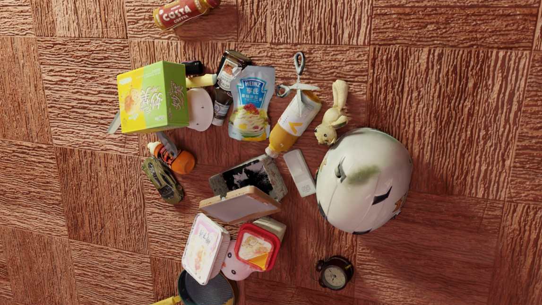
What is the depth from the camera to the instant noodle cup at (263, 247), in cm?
116.4
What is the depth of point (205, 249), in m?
1.209
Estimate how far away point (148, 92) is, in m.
1.078
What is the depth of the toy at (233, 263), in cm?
125.1
